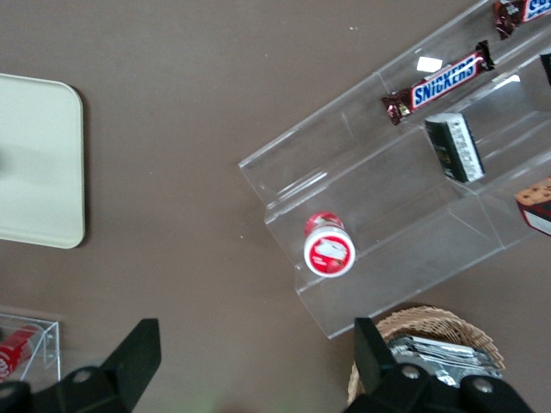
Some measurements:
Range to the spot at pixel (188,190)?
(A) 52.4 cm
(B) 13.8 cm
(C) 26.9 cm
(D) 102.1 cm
(A)
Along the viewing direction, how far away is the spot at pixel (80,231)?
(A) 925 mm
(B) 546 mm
(B)
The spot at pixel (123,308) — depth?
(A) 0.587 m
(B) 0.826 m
(A)
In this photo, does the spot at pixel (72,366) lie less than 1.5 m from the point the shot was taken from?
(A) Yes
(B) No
(A)
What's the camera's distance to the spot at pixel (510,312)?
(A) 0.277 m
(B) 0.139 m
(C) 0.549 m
(C)
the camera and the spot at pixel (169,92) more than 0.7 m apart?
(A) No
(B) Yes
(A)
